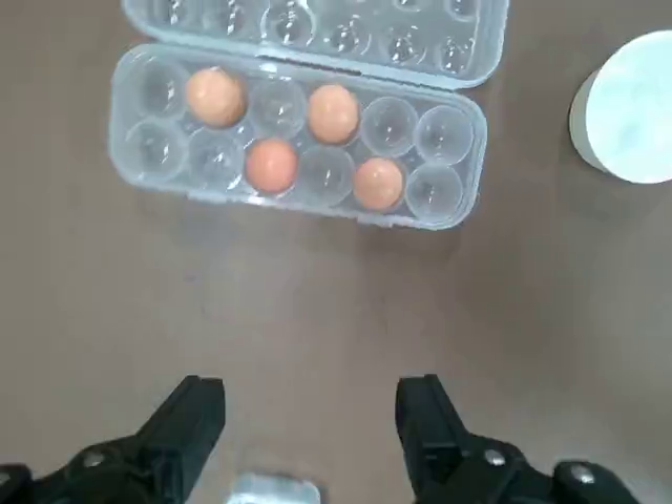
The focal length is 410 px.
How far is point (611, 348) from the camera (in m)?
0.41
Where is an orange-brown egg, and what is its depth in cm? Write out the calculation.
Pixel: (271, 165)
Endpoints: (271, 139), (271, 192)
Size in pixels = 192 − 139 = 53 px
Real size ≈ 4.3 cm
Depth = focal length × real size / size in pixels = 410 × 4.3 / 53 = 33.3 cm
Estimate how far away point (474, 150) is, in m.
0.34
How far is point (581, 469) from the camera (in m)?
0.08
